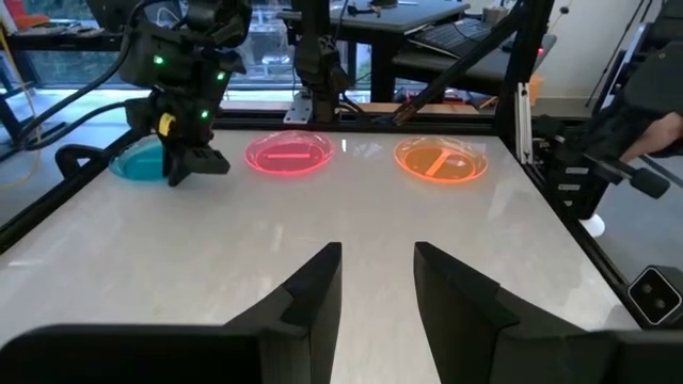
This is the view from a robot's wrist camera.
If the gripper moves 200 mm in the direction it points, is it still short of the yellow tag, or not? (Y/N)
Y
In this wrist-cam shot, is the yellow tag right of the fingers? (Y/N)
N
